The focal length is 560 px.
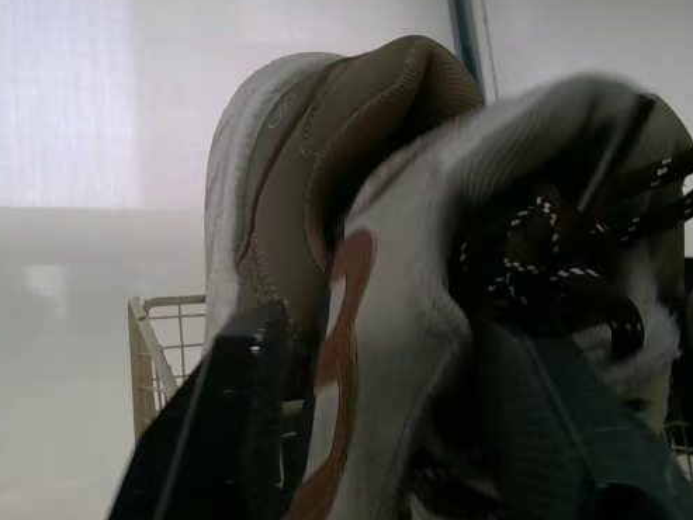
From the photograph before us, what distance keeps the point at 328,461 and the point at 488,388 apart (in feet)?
0.11

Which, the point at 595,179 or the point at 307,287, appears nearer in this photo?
the point at 595,179

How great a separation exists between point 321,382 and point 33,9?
709mm

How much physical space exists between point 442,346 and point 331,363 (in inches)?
0.98

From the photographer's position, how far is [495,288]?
0.08 meters

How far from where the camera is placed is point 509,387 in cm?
7.7

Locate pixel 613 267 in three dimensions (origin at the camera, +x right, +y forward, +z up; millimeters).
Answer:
(43, 91, -1)

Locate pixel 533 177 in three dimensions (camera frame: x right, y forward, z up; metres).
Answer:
(0.030, 0.091, 0.013)

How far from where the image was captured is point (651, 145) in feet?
0.31

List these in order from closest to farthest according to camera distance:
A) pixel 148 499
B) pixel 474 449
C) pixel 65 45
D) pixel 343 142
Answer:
pixel 148 499 < pixel 474 449 < pixel 343 142 < pixel 65 45

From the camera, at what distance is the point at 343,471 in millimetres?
94

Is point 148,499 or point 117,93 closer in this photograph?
point 148,499

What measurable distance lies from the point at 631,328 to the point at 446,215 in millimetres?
33

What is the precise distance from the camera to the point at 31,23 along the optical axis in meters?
0.62

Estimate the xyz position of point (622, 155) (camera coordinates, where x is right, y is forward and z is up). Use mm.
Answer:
(45, 93, 17)

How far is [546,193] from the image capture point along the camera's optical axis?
0.09 metres

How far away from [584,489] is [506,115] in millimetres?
55

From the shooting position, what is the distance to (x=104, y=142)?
24.63 inches

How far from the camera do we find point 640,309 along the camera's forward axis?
89mm

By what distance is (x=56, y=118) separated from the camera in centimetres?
61.4

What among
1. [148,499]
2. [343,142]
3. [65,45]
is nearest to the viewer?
[148,499]

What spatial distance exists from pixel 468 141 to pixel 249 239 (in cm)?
7.7

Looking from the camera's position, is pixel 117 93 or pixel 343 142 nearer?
pixel 343 142
